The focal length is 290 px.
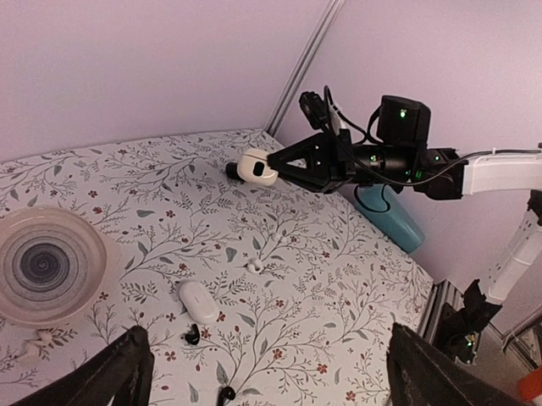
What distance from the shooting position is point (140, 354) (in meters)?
0.09

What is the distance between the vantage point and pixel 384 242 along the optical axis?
713 mm

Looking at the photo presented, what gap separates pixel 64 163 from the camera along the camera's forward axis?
1.463ft

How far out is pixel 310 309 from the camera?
0.45 meters

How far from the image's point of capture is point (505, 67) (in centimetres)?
48.9

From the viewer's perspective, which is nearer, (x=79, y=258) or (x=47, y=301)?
(x=47, y=301)

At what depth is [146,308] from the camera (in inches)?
13.11

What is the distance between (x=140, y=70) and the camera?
493mm

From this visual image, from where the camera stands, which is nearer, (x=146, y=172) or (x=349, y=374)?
(x=349, y=374)

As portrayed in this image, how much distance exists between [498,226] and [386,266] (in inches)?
13.42

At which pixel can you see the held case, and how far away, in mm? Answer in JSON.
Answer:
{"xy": [254, 166], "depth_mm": 365}

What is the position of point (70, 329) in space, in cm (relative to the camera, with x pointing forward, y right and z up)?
(26.1, -23.3, -15.3)

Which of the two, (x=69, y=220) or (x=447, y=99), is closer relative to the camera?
(x=69, y=220)

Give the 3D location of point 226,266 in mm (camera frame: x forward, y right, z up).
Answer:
(448, -67, -106)

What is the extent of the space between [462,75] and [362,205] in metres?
0.44

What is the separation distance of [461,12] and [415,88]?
0.835ft

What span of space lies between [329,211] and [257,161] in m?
0.39

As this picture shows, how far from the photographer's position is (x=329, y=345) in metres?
0.40
